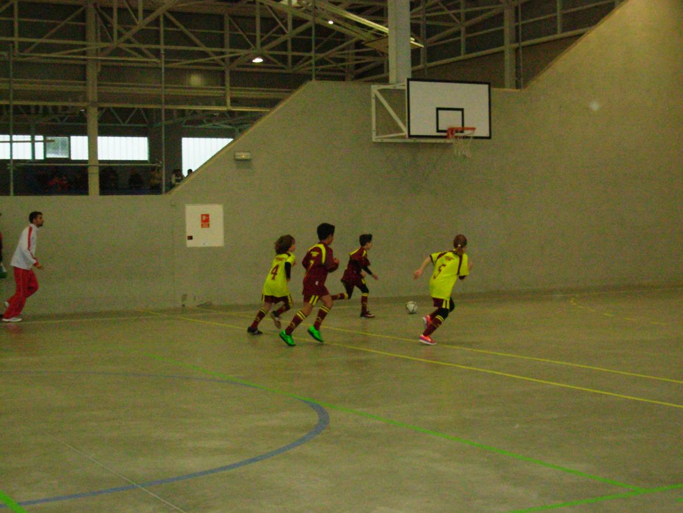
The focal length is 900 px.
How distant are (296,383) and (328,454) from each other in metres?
3.23

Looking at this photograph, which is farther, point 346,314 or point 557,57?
point 557,57

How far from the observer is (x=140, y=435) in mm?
7375

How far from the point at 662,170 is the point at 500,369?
1609cm

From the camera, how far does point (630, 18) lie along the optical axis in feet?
78.7

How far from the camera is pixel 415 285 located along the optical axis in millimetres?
22203

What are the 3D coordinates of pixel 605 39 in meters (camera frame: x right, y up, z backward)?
(6.92, 5.68, -23.66)

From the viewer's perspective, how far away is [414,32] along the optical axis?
32.4 metres

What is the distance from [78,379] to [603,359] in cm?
649

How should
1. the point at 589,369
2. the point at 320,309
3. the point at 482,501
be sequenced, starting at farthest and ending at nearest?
the point at 320,309 > the point at 589,369 > the point at 482,501

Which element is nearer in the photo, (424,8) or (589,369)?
(589,369)

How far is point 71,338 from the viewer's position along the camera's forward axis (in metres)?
14.4

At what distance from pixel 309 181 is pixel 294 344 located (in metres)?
8.38

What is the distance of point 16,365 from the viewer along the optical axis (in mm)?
11508

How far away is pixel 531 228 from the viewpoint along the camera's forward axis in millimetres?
23312

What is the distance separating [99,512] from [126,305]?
14478mm

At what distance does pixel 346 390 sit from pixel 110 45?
69.6ft

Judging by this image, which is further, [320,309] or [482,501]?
[320,309]

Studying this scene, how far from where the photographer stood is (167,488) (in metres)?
5.82

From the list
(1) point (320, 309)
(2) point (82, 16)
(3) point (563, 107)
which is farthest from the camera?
(2) point (82, 16)

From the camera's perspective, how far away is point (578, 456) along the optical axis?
6.55m

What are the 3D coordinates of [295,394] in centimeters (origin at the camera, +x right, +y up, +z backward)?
(-47, -141, -923)

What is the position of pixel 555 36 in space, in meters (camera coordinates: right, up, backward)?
(6.41, 6.59, -27.02)
